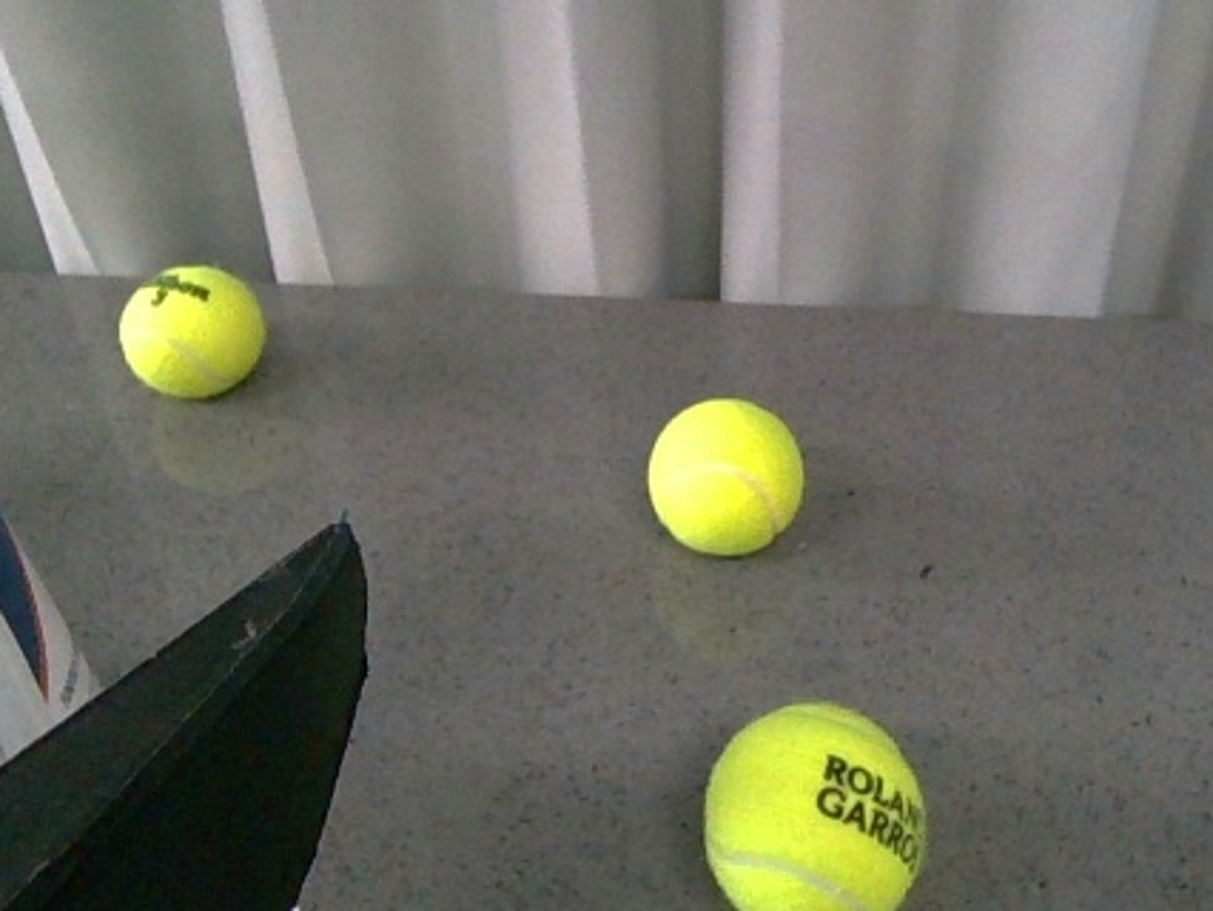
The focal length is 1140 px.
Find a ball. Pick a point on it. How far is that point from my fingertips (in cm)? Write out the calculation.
Where the fingertips would meet: at (816, 563), depth ≈ 10.0 cm
Ball: at (818, 821), depth ≈ 32.6 cm
Forward = object depth - fingertip depth = 32.6 - 10.0 = 22.6 cm
Right of the fingertips ≈ 1.8 cm
Down from the fingertips ≈ 12.6 cm
Straight-line distance = √(forward² + right² + down²) = √(22.6² + 1.8² + 12.6²) = 25.9 cm
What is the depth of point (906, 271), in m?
0.712
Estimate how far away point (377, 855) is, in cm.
37.4
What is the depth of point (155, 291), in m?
0.576
